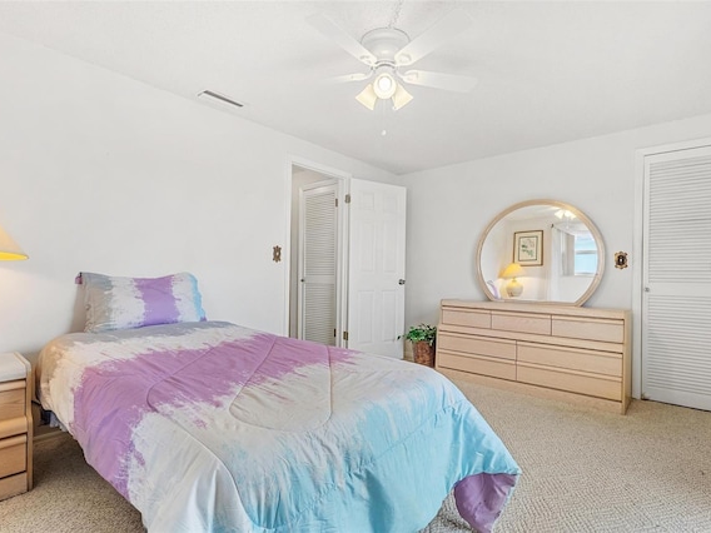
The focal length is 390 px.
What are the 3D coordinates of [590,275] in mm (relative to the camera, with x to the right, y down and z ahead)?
(2107, 84, 3498)

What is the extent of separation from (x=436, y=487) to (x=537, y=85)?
2483mm

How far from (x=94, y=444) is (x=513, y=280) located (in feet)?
11.9

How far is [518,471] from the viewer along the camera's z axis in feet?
4.87

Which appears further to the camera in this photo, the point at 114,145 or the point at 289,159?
the point at 289,159

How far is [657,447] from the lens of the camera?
2.36 metres

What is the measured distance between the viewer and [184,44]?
2.18 meters

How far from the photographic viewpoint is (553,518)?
5.40ft

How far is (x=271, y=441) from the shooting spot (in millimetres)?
948

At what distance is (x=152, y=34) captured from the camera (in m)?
2.10

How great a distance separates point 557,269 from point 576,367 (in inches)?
36.7

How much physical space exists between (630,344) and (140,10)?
4.11 m

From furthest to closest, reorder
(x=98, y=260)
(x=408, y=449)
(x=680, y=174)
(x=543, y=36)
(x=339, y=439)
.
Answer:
(x=680, y=174)
(x=98, y=260)
(x=543, y=36)
(x=408, y=449)
(x=339, y=439)

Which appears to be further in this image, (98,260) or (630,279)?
(630,279)

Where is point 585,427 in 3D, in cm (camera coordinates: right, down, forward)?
(157, 110, 266)

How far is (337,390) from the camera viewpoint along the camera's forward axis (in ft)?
4.28

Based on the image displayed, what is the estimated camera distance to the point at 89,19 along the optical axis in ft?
6.53

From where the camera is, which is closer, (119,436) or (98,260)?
(119,436)

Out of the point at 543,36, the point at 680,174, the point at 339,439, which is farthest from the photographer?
the point at 680,174

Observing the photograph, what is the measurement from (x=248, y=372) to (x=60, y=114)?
6.69 ft

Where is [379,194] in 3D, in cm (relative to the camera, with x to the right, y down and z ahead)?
(28, -82, 442)

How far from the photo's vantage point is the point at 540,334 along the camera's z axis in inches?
133

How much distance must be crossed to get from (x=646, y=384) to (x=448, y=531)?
2.70 metres
